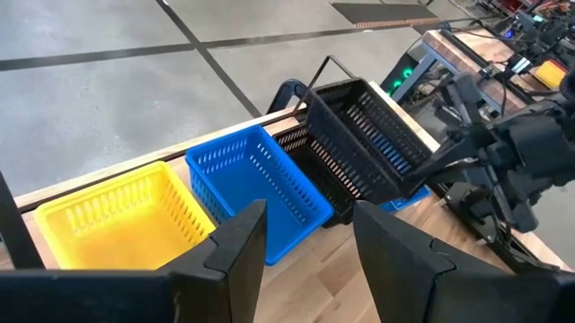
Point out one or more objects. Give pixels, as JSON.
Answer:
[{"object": "black basket", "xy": [359, 135]}]

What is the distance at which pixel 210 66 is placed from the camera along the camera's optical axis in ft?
6.793

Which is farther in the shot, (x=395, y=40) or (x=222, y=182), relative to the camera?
(x=395, y=40)

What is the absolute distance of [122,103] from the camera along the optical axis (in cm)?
158.7

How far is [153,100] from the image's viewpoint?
1.681m

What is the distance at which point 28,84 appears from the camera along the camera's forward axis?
1435 millimetres

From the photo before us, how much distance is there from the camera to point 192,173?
34.8 centimetres

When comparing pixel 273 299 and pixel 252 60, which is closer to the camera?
pixel 273 299

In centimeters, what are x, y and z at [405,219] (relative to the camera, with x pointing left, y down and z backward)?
(-22.6, 10.7, -56.5)

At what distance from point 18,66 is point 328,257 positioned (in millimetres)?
1883

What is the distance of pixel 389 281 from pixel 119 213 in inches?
12.38

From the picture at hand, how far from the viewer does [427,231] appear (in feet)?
1.865

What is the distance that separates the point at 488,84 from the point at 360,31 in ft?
8.224

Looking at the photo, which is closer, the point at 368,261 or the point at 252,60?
the point at 368,261

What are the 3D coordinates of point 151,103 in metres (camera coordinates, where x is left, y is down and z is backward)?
(0.794, -0.349, -1.665)

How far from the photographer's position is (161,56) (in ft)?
6.331

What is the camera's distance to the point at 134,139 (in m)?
1.480

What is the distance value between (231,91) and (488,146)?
1850mm
